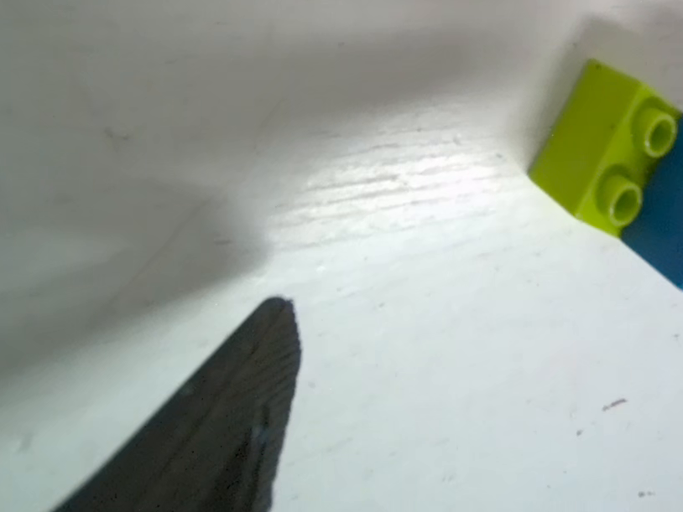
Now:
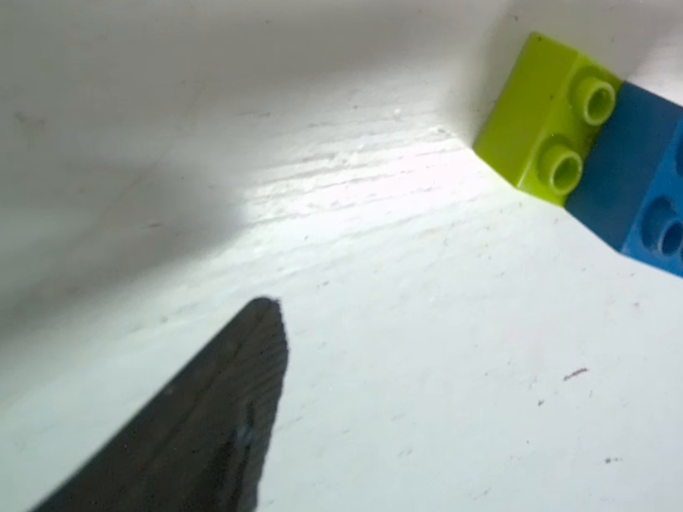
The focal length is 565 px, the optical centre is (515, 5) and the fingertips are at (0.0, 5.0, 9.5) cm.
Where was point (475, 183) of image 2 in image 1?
[528, 208]
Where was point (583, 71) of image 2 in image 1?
[645, 102]
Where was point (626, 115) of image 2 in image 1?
out of view
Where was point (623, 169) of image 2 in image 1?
out of view
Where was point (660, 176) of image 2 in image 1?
out of view
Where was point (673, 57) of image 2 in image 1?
out of view
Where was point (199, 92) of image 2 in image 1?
[272, 111]
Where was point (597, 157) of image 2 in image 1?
[656, 189]
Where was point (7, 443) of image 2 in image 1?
[77, 452]
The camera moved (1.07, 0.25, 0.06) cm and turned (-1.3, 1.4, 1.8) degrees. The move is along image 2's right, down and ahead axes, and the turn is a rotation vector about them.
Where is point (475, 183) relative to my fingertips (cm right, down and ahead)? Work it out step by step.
Same point in image 1: (528, 208)
Lens distortion: small
With the camera's turn undone = (528, 208) rotated by (1.3, -1.4, -1.8) degrees = (520, 193)
Parallax in x = 520 - 475 = 45 px
Pixels from centre = 520 - 515 = 5 px
Depth = (focal length * move right - pixels from centre * move ahead) / parallax = (565 * 1.07 - 5 * 0.06) / 45 = (604.55 - 0.3) / 45 = 604.25 / 45 = 13.4 cm
Right of the camera: about -0.9 cm
Down from the camera: about 4.0 cm
Offset = (right, down, depth) - fingertips = (-0.9, 4.0, 13.4) - (0.0, 5.0, 9.5) = (-0.9, -1.0, 3.9) cm
Between the fingers? no
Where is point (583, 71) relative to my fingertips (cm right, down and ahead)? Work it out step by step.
Same point in image 1: (645, 102)
Lens distortion: small
With the camera's turn undone = (645, 102) rotated by (1.3, -1.4, -1.8) degrees = (633, 84)
Parallax in x = 633 - 583 = 50 px
Pixels from centre = 633 - 515 = 118 px
Depth = (focal length * move right - pixels from centre * move ahead) / parallax = (565 * 1.07 - 118 * 0.06) / 50 = (604.55 - 7.08) / 50 = 597.47 / 50 = 11.9 cm
Right of the camera = (x - centre x) * depth / focal length = (583 - 515) * 11.9 / 565 = 1.4 cm
Down from the camera = (y - centre y) * depth / focal length = (71 - 5) * 11.9 / 565 = 1.4 cm
Offset = (right, down, depth) - fingertips = (1.4, 1.4, 11.9) - (0.0, 5.0, 9.5) = (1.4, -3.6, 2.4) cm
Between the fingers? no
